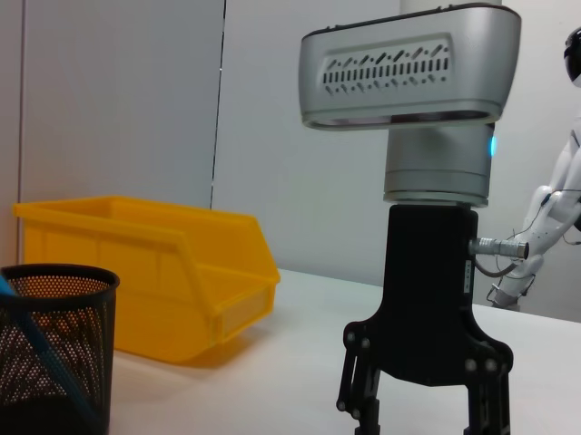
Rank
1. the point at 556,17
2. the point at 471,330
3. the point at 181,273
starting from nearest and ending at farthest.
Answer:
the point at 471,330
the point at 181,273
the point at 556,17

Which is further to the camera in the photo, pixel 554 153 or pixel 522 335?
pixel 554 153

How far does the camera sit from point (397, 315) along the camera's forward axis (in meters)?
0.29

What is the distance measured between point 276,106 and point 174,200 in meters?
0.21

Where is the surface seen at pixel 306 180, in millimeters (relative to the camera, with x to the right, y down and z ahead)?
(34, -61, 859)

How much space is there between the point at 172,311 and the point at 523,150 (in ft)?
6.74

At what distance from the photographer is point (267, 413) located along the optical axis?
0.41m

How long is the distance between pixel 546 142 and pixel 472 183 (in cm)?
212.3

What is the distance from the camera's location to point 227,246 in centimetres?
57.8

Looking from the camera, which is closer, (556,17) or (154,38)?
(154,38)

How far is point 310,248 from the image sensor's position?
0.87 metres

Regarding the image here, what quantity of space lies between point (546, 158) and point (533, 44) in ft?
1.43

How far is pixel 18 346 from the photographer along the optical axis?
311 mm

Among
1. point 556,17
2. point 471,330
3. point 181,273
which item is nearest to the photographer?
point 471,330

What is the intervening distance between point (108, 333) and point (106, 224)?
0.17 meters

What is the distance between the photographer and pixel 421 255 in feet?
0.91

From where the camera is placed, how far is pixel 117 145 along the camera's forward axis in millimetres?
668

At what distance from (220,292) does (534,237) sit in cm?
142.0

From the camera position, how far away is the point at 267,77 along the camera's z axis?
2.808 feet

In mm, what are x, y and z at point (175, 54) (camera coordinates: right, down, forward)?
(-148, -225, 754)

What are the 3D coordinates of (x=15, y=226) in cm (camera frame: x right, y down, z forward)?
(-26.1, 0.6, 54.3)

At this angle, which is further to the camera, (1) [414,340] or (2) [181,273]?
(2) [181,273]

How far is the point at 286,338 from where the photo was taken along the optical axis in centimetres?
57.0
